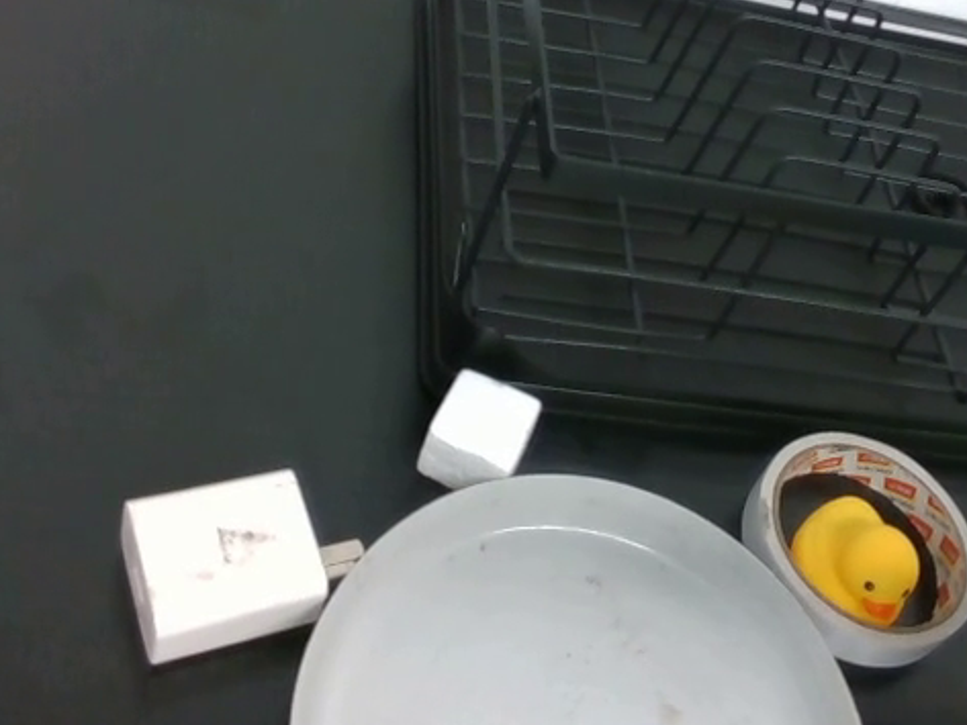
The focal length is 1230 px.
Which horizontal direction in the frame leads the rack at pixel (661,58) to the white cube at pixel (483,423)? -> Left.
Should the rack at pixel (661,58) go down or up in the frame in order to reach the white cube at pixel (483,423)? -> Down.
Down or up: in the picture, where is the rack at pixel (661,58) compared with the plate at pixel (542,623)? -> Up.
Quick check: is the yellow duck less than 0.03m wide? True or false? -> False.
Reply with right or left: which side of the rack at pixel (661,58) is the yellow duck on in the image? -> Right.
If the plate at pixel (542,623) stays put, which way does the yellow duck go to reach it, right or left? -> Left.
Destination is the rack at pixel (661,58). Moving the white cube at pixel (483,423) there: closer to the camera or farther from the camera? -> Farther.
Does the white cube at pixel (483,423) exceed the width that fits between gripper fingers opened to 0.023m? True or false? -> True.
